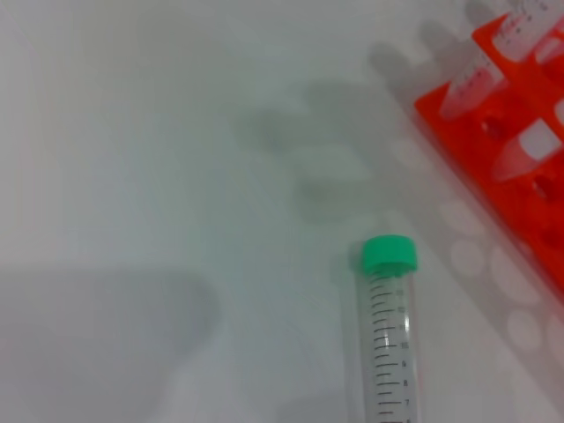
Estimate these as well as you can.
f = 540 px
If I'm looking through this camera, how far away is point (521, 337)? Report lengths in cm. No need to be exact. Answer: 22
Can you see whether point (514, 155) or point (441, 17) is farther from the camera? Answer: point (441, 17)
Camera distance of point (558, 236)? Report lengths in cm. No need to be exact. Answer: 24
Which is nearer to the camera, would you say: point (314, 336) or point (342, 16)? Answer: point (314, 336)
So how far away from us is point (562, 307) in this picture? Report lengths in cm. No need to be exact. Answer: 23
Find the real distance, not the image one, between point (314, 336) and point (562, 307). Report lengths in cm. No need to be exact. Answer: 12
